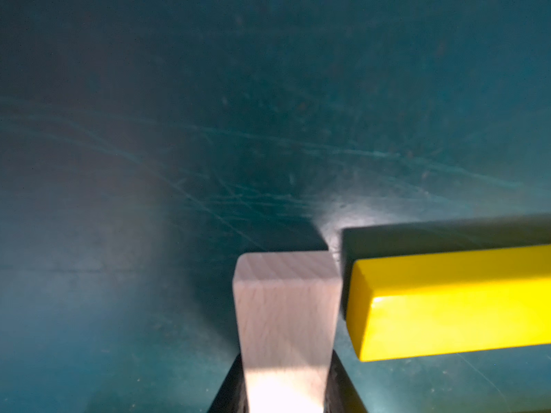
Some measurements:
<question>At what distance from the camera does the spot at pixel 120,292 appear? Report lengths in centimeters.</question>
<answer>7.7cm</answer>
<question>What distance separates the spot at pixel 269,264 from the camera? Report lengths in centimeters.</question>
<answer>6.7cm</answer>
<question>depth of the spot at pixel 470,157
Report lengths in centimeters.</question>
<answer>5.8cm</answer>
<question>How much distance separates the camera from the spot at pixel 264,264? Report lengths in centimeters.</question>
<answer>6.7cm</answer>
